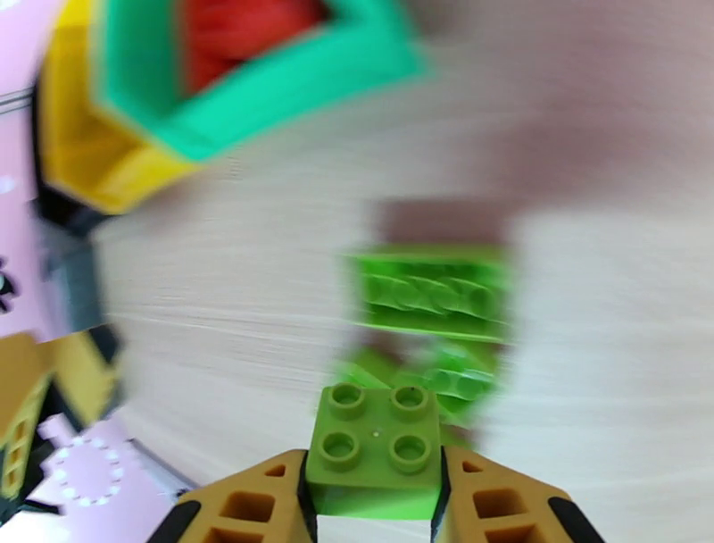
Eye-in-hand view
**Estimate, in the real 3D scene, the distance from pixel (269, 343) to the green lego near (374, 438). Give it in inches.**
Roughly 6.2 in

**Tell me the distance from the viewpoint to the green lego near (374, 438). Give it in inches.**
Roughly 3.4 in

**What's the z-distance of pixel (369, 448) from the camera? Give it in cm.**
Roughly 8.3 cm

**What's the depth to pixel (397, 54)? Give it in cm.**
Roughly 10.1 cm

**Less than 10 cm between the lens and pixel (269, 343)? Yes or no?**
No

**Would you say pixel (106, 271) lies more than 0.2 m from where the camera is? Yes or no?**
Yes

